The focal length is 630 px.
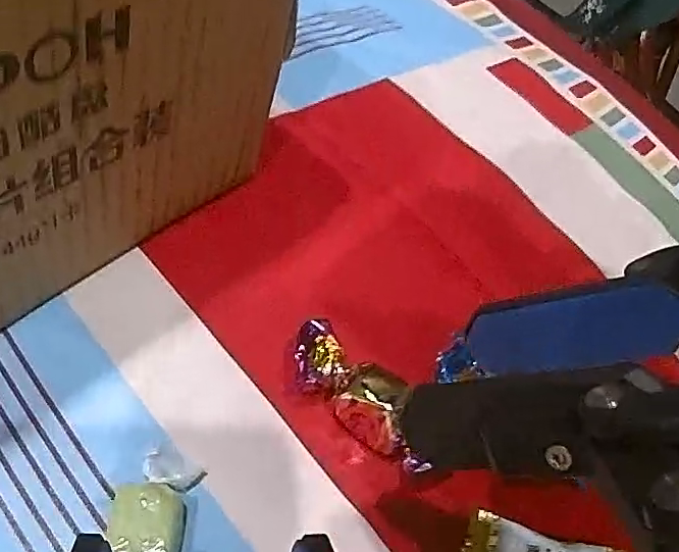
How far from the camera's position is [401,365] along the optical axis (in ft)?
0.648

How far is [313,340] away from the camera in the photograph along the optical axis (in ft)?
0.584

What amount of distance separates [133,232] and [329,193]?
79 mm

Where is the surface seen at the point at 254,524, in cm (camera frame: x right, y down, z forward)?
(-2.1, 6.5, 15.4)

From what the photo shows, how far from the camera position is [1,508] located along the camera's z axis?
13.6cm

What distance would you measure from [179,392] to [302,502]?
4.7 centimetres

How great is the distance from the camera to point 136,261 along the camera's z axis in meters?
0.195

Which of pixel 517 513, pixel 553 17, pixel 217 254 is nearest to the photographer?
pixel 517 513

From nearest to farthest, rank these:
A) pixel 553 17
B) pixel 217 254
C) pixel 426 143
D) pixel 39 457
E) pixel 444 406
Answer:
pixel 444 406 < pixel 39 457 < pixel 217 254 < pixel 426 143 < pixel 553 17

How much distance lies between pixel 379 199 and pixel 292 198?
3.5 cm

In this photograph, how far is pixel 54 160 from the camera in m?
0.137

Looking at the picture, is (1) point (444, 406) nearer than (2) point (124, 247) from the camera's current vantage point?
Yes

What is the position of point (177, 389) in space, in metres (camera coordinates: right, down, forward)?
(-0.046, 0.032, 0.172)

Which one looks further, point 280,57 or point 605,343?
point 280,57

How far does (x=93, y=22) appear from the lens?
0.117m

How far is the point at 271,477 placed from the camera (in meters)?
0.164

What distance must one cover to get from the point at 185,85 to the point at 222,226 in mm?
65

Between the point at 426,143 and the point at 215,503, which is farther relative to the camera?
the point at 426,143

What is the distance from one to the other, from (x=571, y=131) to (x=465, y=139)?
0.080 meters

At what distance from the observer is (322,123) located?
262 mm

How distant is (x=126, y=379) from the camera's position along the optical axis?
169mm

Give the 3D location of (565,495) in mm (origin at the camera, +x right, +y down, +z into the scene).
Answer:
(76, 66, 186)

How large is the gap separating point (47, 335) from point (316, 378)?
8.1 centimetres
